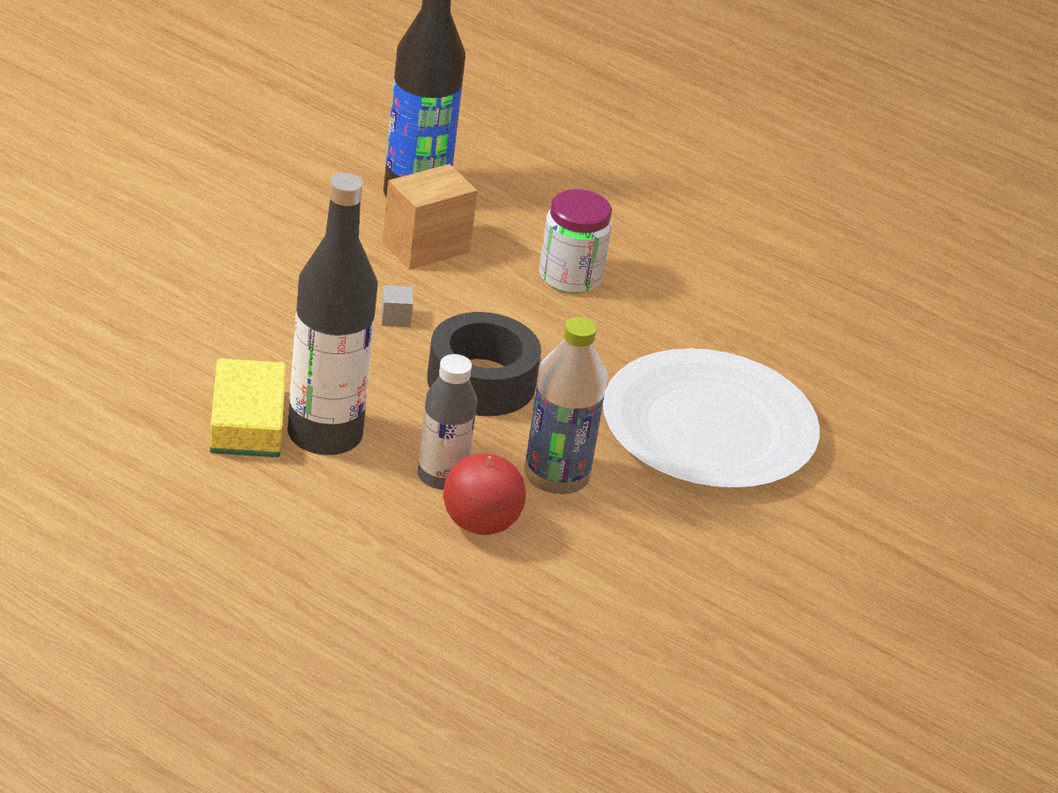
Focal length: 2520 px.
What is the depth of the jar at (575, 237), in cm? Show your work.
True size ≈ 11.2 cm
Edge pixels: (567, 291), (584, 190)
Size in the image = √((584 - 567)² + (291 - 190)²) = 102 px
Depth = focal length · true size / size in the image = 2520 · 11.2 / 102 = 276.7 cm
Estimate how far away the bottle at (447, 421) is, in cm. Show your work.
True size ≈ 4.9 cm
Edge pixels: (423, 418), (474, 425)
Size in the image = √((474 - 423)² + (425 - 418)²) = 51 px
Depth = focal length · true size / size in the image = 2520 · 4.9 / 51 = 242.1 cm
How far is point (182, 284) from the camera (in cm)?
268.9
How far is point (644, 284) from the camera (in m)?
2.789
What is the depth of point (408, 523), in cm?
243.0
